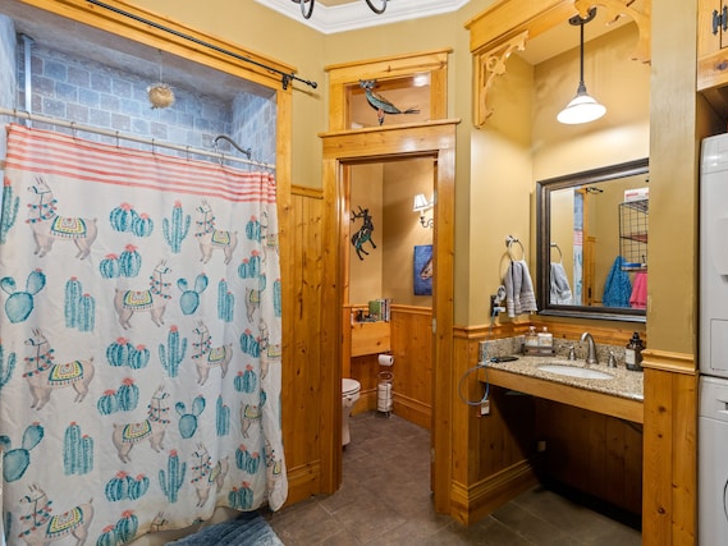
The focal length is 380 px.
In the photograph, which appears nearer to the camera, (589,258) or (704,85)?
(704,85)

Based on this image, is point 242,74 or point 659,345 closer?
point 659,345

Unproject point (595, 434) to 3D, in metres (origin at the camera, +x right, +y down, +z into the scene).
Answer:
(1.40, 0.97, 2.24)

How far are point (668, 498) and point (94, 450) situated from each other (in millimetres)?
2304

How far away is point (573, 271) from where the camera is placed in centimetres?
236

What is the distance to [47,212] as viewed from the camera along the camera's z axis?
159 cm

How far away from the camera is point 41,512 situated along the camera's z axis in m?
1.58

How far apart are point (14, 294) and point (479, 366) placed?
7.06ft

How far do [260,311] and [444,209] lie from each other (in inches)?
46.8

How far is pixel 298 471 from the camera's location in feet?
7.56

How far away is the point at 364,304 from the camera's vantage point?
152 inches

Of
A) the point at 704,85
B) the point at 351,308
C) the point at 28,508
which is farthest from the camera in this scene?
the point at 351,308

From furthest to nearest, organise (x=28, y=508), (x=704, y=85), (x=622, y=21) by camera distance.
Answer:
(x=622, y=21)
(x=28, y=508)
(x=704, y=85)

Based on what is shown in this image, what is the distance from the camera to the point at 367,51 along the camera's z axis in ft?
7.61

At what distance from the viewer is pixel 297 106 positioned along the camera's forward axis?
230 centimetres

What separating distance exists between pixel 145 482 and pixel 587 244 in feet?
8.95

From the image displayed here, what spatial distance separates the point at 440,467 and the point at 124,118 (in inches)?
117

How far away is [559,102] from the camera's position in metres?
2.40

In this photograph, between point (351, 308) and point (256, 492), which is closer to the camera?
point (256, 492)

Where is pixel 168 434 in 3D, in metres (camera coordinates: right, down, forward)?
(-0.95, 0.78, 1.87)

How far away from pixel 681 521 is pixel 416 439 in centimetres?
207

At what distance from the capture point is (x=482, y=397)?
2173 mm

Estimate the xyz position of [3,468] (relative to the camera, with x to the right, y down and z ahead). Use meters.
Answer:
(-1.38, 0.75, 1.50)
